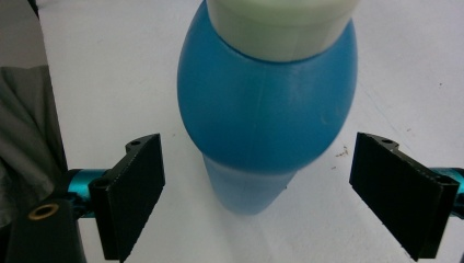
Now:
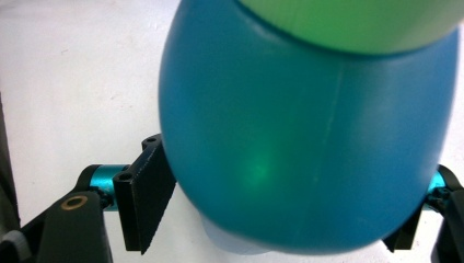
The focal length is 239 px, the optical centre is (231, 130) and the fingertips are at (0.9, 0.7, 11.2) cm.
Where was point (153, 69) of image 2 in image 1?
[175, 57]
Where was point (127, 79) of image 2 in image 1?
[153, 66]
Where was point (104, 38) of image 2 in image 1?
[134, 29]
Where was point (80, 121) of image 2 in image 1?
[113, 102]
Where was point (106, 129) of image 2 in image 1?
[135, 109]
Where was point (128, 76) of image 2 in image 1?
[154, 63]
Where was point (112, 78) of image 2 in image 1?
[140, 65]
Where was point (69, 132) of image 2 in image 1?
[104, 111]
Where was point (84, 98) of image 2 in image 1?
[117, 82]
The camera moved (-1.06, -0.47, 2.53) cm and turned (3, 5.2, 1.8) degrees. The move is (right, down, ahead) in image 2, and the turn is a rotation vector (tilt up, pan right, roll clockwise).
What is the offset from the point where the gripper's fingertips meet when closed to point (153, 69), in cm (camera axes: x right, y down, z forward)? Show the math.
In image 1: (175, 57)
Lens distortion: small
With the camera's turn undone = (175, 57) rotated by (-3, -5.2, -1.8) degrees = (150, 71)
Parallax in x = 150 − 153 = -3 px, too small to triangulate
Depth by eye ≈ 24.0 cm
Right of the camera = (x − centre x) × depth / focal length = (153 − 231) × 24.0 / 239 = -7.8 cm
Down from the camera = (y − centre y) × depth / focal length = (69 − 130) × 24.0 / 239 = -6.1 cm
From the fingertips = (right, down, depth) − fingertips = (-7.8, -6.1, 24.0) − (0.9, 0.7, 11.2) = (-8.7, -6.8, 12.8) cm
Would the fingertips close on that exact spot? no
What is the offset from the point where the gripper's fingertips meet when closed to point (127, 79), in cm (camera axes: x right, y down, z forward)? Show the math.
In image 1: (153, 66)
Lens distortion: small
With the camera's turn undone = (153, 66) rotated by (-3, -5.2, -1.8) degrees = (128, 80)
Parallax in x = 128 − 127 = 1 px, too small to triangulate
Depth by eye ≈ 23.4 cm
Right of the camera ≈ -10.3 cm
Down from the camera ≈ -5.1 cm
From the fingertips = (right, down, depth) − fingertips = (-10.3, -5.1, 23.4) − (0.9, 0.7, 11.2) = (-11.2, -5.8, 12.2) cm
Would the fingertips close on that exact spot? no
